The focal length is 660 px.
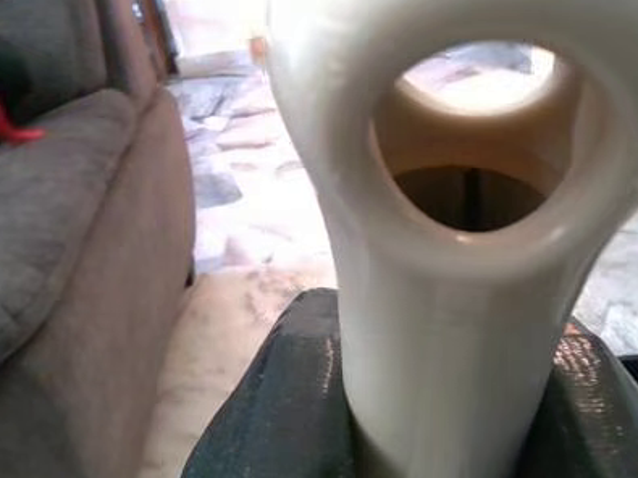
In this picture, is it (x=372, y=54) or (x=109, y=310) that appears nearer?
(x=372, y=54)

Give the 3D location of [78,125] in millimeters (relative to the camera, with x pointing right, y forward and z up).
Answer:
(-355, 1017, 168)

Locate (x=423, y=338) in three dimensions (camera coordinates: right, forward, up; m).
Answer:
(0.009, 0.058, -0.009)

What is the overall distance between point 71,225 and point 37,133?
21.2 cm

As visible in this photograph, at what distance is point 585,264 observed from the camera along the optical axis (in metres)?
0.058

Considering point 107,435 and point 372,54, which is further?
point 107,435

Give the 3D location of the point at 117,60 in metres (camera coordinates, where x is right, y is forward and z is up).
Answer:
(-0.353, 1.206, 0.313)

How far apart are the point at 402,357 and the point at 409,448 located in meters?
0.012

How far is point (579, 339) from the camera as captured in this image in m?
0.073

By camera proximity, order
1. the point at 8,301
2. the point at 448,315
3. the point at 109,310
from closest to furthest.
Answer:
1. the point at 448,315
2. the point at 8,301
3. the point at 109,310

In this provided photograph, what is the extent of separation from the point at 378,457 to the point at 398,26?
0.142 feet

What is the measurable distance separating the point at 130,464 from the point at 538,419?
37.28 inches

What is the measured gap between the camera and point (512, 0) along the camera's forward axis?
60mm

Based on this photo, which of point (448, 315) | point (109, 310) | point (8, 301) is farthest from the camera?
point (109, 310)

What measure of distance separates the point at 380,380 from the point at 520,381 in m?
0.013

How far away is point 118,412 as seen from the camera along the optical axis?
884 mm

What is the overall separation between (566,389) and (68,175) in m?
0.917

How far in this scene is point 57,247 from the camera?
81.3 cm

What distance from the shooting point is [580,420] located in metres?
0.063

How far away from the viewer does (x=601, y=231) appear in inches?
2.36

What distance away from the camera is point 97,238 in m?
0.902

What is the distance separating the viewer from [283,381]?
72 mm
